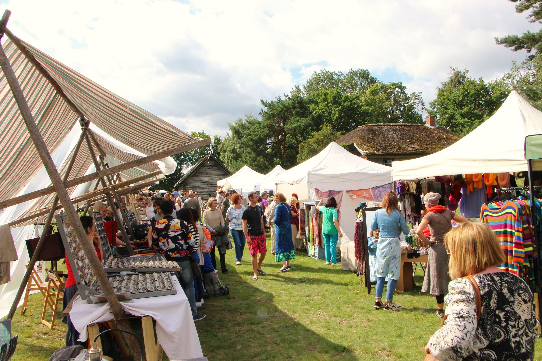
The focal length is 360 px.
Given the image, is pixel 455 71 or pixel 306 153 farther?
pixel 455 71

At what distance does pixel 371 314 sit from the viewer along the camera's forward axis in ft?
16.8

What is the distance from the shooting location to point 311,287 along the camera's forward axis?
21.9 ft

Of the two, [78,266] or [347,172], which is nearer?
[78,266]

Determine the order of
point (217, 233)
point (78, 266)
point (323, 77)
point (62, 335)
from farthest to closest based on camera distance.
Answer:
point (323, 77), point (217, 233), point (62, 335), point (78, 266)

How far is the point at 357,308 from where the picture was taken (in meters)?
5.45

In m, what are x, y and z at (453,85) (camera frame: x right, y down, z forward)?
(21.98, -11.49, 43.28)

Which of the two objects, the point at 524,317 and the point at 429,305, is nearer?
the point at 524,317

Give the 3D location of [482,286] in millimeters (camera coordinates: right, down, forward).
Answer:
(1027, 515, 1750)

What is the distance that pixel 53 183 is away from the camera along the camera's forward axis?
9.96ft

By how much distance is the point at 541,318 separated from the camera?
4.07m

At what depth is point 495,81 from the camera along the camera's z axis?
40.6 meters

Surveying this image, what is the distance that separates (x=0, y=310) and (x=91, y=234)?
3.58 metres

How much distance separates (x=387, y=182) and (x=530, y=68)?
28.8 metres

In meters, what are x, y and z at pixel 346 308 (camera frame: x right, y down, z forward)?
(1.15, 1.95, 5.48)

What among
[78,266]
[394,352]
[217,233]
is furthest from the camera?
[217,233]

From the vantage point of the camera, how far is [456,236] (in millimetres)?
1951

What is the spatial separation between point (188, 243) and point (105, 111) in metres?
1.97

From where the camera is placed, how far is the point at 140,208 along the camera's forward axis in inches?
552

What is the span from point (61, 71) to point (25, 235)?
5828 mm

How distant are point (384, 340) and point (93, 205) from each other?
8.58 m

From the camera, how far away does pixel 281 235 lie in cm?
769

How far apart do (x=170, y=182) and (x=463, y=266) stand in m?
55.3
